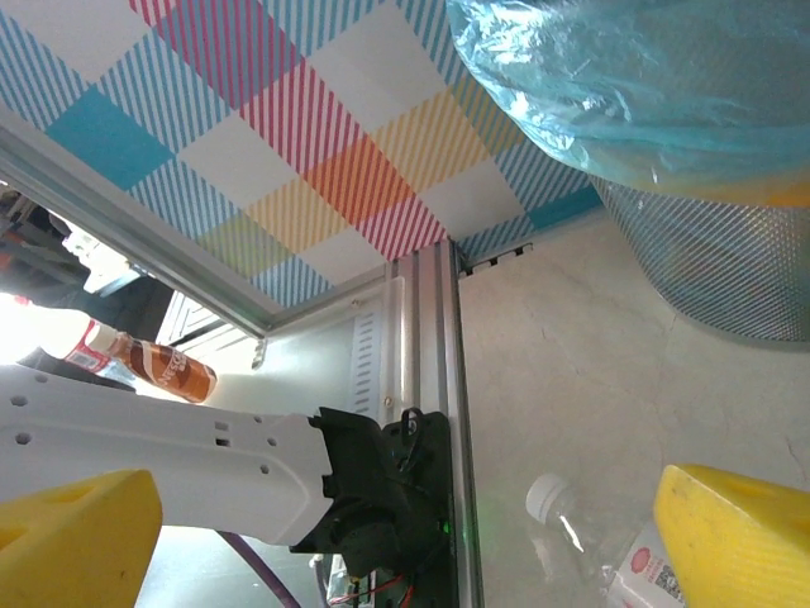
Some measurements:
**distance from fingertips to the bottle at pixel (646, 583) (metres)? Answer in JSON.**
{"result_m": 0.23}

